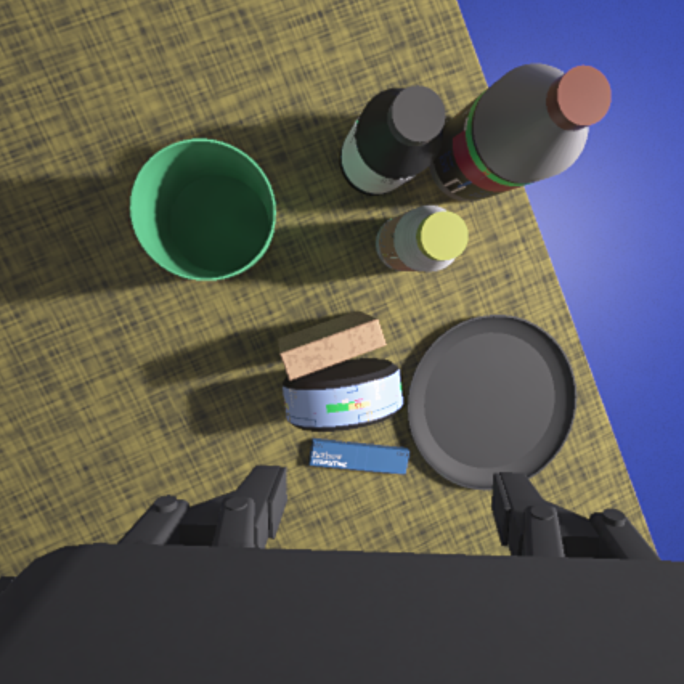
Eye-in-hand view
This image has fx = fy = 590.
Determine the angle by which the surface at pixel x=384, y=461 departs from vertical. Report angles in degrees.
90
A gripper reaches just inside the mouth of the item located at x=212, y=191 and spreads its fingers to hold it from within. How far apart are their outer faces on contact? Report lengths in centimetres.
8
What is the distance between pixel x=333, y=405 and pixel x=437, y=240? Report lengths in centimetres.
13
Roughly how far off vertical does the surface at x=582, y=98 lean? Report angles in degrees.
90
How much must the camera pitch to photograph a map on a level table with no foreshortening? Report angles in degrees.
10
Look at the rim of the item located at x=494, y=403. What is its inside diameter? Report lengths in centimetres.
14
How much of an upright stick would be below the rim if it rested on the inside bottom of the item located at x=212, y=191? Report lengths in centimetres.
11
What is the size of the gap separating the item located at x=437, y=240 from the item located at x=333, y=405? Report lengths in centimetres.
7
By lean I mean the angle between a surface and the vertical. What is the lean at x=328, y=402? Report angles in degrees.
70
